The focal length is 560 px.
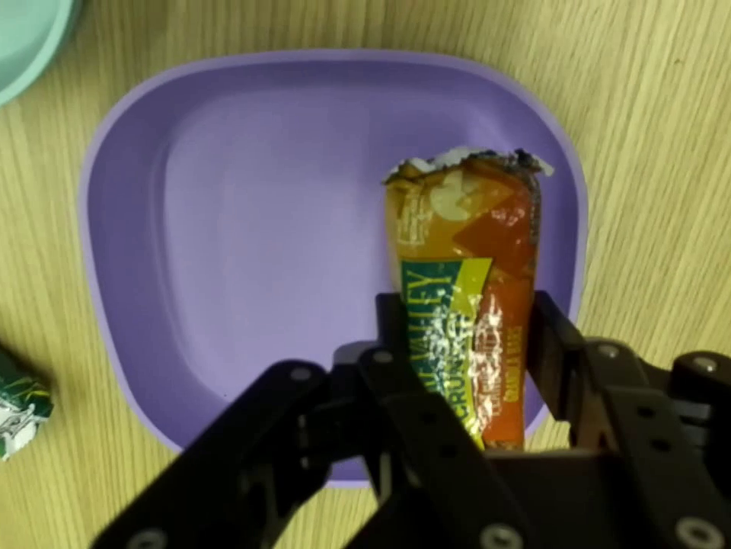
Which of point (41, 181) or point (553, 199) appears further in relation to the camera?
point (41, 181)

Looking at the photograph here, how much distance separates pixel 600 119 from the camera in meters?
0.215

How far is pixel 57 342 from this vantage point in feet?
0.888

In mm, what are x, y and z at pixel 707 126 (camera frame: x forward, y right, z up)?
(214, 130, 56)

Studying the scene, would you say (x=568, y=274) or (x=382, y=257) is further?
(x=382, y=257)

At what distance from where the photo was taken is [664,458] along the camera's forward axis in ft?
0.289

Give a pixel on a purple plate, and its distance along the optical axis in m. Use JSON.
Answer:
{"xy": [265, 220], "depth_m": 0.237}

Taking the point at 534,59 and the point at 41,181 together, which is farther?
the point at 41,181

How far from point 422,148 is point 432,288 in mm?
82

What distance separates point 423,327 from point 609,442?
70mm

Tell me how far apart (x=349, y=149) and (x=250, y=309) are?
0.086 m

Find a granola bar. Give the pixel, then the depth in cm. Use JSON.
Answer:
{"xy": [460, 217], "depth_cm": 15.3}

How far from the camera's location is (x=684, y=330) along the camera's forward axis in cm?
25.2

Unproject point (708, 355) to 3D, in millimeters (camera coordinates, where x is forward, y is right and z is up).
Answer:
(125, 77, -18)

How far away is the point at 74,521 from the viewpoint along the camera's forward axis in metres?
0.325

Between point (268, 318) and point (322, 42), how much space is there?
0.121m

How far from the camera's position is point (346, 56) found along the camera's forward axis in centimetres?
19.3

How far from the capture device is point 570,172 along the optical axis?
0.638 feet

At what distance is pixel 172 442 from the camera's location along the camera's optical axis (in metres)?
0.239
